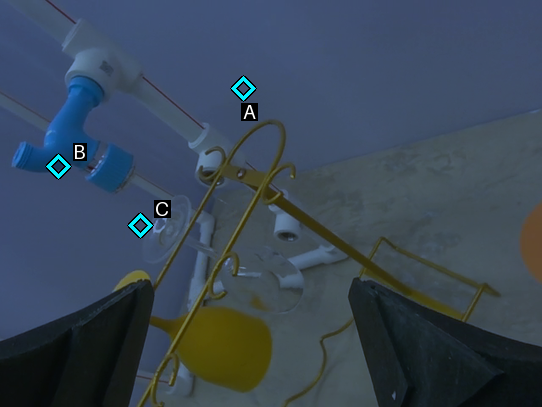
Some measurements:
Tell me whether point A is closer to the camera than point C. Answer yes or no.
Yes.

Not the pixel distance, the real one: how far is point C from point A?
The distance from point C to point A is 0.413 m.

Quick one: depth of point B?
The depth of point B is 0.271 m.

